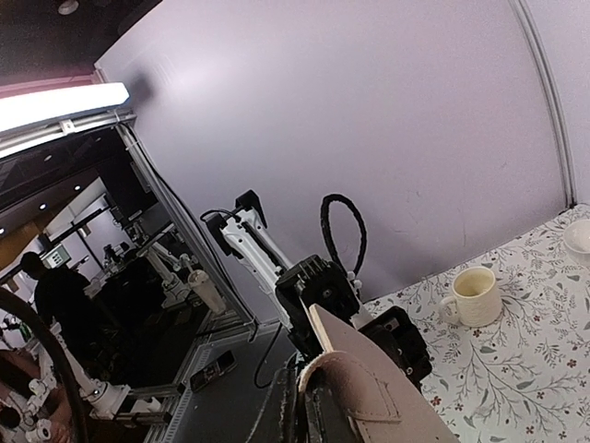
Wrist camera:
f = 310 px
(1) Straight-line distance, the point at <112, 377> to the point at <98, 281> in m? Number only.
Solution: 1.29
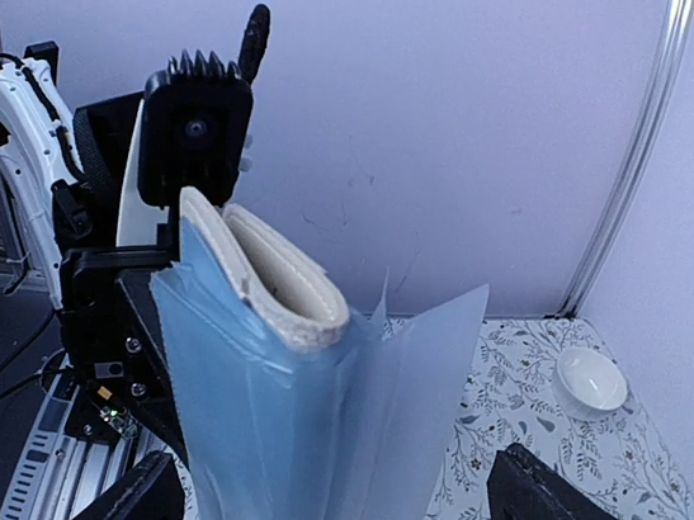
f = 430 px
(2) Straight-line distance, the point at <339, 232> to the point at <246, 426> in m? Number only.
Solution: 0.59
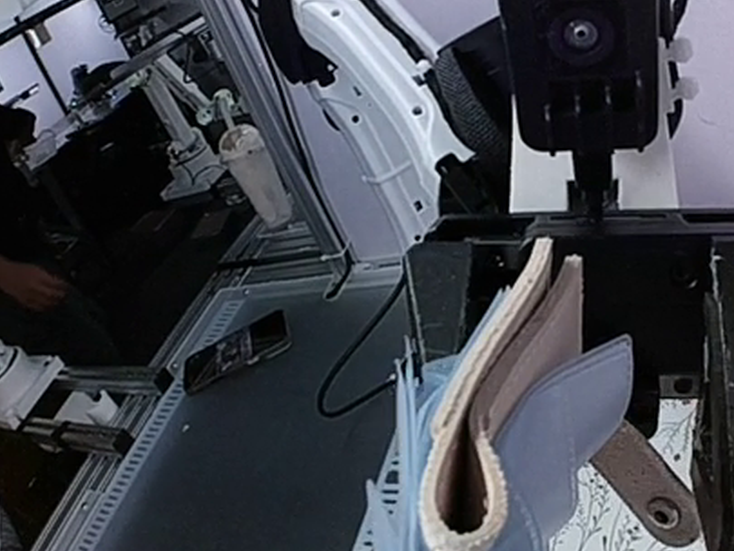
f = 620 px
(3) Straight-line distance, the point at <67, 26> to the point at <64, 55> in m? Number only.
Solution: 0.21
